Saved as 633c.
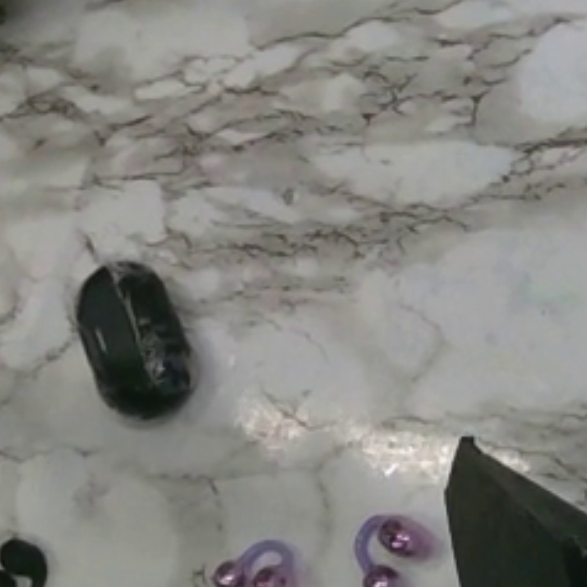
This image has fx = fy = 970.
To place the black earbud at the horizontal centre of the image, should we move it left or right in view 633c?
right
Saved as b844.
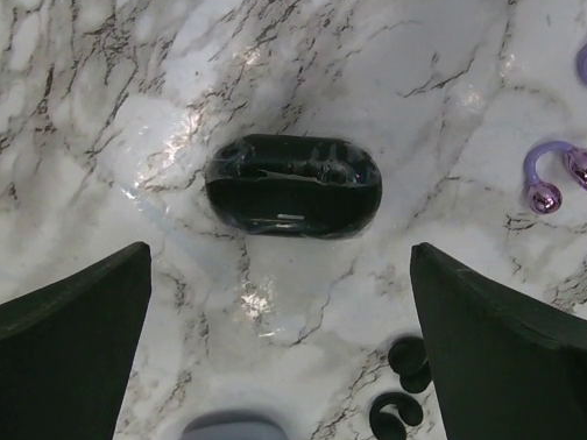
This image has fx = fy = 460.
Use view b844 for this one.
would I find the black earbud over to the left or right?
right
